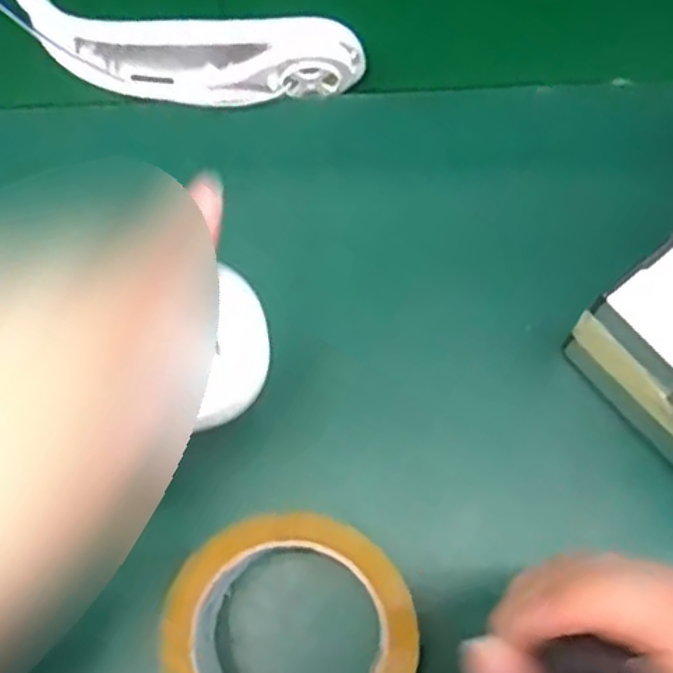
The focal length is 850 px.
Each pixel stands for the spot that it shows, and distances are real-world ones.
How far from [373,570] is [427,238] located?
18.8 cm

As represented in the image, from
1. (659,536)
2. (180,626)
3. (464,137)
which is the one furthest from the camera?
(464,137)

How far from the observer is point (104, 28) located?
0.44m

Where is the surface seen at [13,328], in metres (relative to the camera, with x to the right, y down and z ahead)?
(-0.100, -0.002, 0.261)

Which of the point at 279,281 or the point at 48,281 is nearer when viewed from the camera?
the point at 48,281

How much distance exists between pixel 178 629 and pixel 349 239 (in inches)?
8.76

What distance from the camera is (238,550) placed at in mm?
348

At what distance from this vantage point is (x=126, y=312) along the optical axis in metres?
0.27

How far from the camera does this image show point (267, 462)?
466 mm

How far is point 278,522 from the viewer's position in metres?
0.35

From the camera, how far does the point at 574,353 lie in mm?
407

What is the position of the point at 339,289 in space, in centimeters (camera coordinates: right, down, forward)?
(0.2, -2.5, 46.6)

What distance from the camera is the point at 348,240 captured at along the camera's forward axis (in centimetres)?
46.3

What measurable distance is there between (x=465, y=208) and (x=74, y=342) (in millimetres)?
252

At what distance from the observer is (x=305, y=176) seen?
1.494ft

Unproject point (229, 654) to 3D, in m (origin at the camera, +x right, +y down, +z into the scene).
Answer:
(-0.049, 0.146, 0.385)

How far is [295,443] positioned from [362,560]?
0.409 ft

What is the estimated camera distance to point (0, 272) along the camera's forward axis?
26.8cm

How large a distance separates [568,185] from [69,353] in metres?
0.28

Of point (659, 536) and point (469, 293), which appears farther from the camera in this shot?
point (469, 293)

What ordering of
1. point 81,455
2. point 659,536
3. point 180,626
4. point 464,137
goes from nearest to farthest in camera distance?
point 81,455, point 180,626, point 659,536, point 464,137

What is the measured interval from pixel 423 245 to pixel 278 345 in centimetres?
9.5

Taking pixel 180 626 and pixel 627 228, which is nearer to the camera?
pixel 180 626
